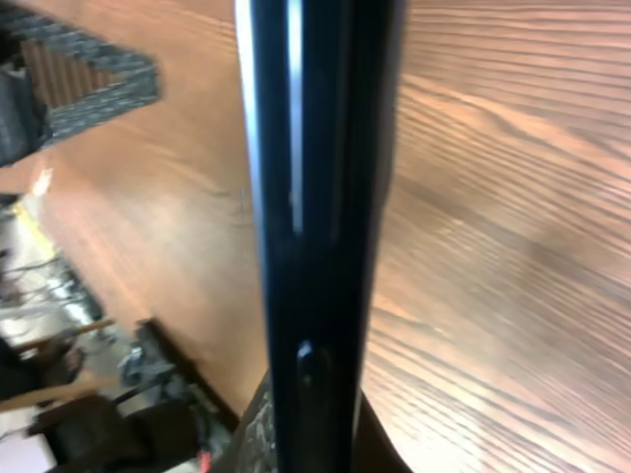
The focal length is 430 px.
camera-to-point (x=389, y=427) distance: 13.4 in
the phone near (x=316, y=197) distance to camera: 2.2 in
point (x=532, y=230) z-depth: 10.9 in
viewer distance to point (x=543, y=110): 10.7 in
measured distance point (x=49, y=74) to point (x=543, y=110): 10.7 in
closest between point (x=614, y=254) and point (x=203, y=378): point (x=614, y=254)
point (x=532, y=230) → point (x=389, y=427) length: 7.4 in
